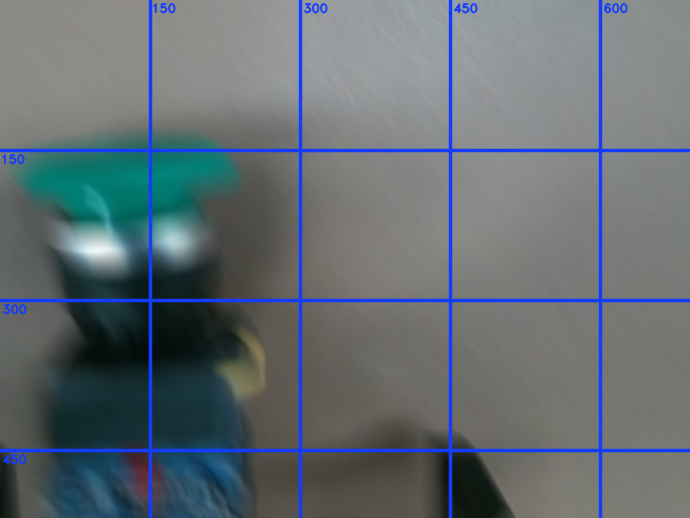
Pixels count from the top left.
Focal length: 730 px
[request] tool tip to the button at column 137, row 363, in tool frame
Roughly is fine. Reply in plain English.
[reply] I can touch the button at column 137, row 363 with my fingertips by moving 1 centimetre to the left, 3 centimetres up and 3 centimetres back.
